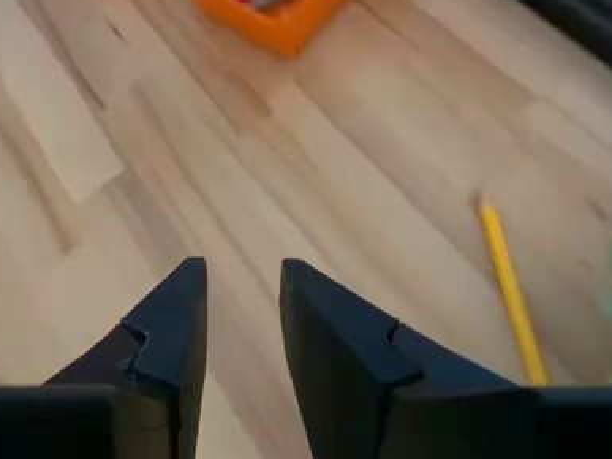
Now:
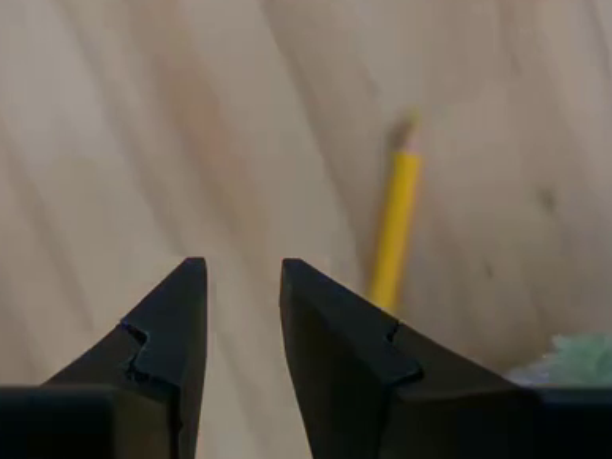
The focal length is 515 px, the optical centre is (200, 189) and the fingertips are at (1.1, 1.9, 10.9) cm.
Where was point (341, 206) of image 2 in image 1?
[457, 249]
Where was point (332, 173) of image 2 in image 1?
[441, 230]
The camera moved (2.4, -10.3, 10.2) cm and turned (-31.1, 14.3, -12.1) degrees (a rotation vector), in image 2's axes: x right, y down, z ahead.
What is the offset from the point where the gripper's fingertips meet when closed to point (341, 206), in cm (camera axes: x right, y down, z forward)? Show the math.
Match in image 1: (457, 249)
Lens distortion: small
Without the rotation = (457, 249) rotated by (31.1, -14.3, 12.1) degrees = (333, 4)
Disparity in y = 4 - 206 = -202 px
Pixels from centre = 4 - 189 = -185 px
Depth = (focal length * move down - pixels from centre * move ahead) / disparity = (515 * (-10.3) - (-185) * 10.2) / (-202) = (-5304.5 - (-1887)) / (-202) = -3417.5 / (-202) = 16.9 cm
Right of the camera = (x - centre x) * depth / focal length = (341 - 200) * 16.9 / 515 = 4.6 cm
Down from the camera = (y - centre y) * depth / focal length = (206 - 189) * 16.9 / 515 = 0.6 cm
From the fingertips = (right, down, depth) - fingertips = (4.6, 0.6, 16.9) - (1.1, 1.9, 10.9) = (3.5, -1.3, 6.0) cm
Would closing now pinch that exact spot? no
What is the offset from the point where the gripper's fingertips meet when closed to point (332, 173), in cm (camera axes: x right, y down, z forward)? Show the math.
Match in image 1: (441, 230)
Lens distortion: small
Without the rotation = (441, 230) rotated by (31.1, -14.3, 12.1) degrees = (326, -19)
Disparity in y = -19 - 173 = -192 px
Pixels from centre = -19 - 189 = -208 px
Depth = (focal length * move down - pixels from centre * move ahead) / disparity = (515 * (-10.3) - (-208) * 10.2) / (-192) = (-5304.5 - (-2121.6)) / (-192) = -3182.9 / (-192) = 16.6 cm
Right of the camera = (x - centre x) * depth / focal length = (332 - 200) * 16.6 / 515 = 4.3 cm
Down from the camera = (y - centre y) * depth / focal length = (173 - 189) * 16.6 / 515 = -0.5 cm
From the fingertips = (right, down, depth) - fingertips = (4.3, -0.5, 16.6) - (1.1, 1.9, 10.9) = (3.2, -2.4, 5.7) cm
Would closing now pinch that exact spot? no
